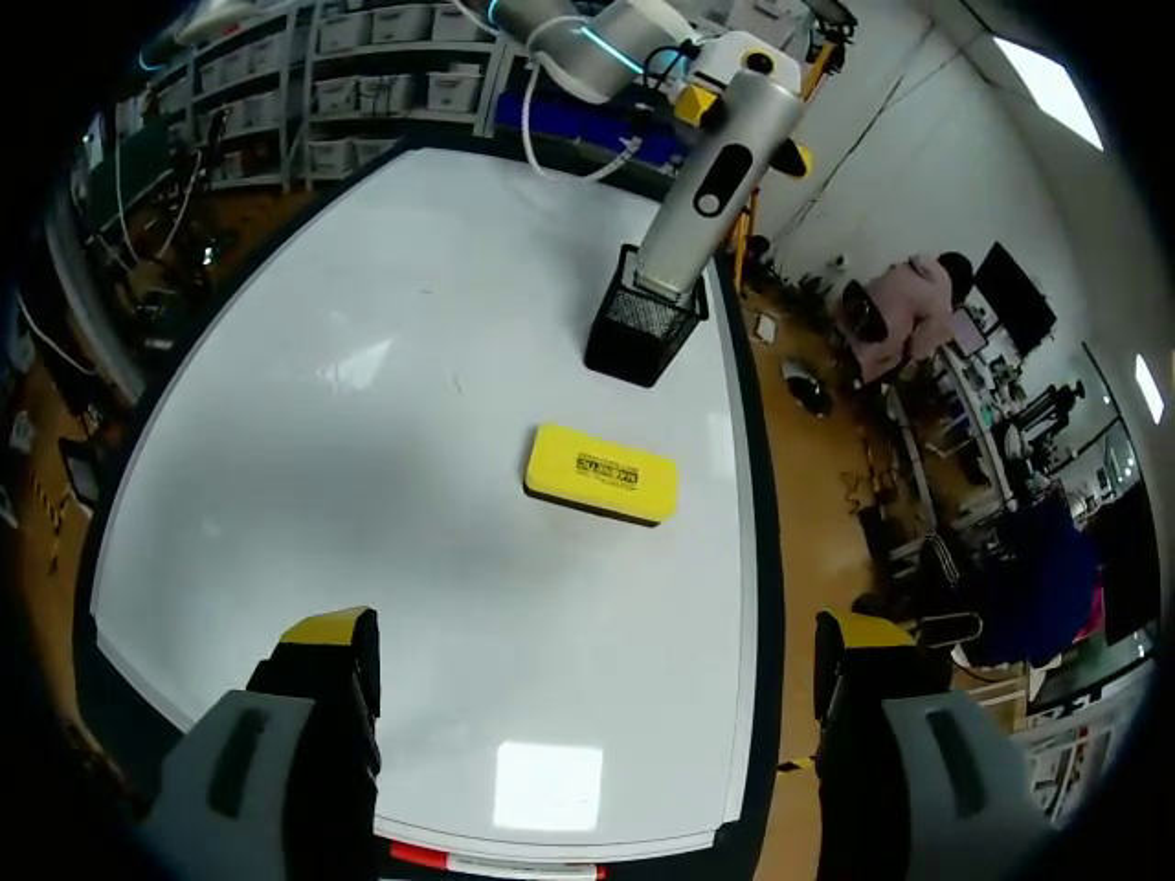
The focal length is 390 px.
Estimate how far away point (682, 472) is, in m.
0.326
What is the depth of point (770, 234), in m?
2.189
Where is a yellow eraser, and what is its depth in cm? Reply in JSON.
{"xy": [584, 472], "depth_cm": 26.8}
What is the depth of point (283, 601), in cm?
17.9
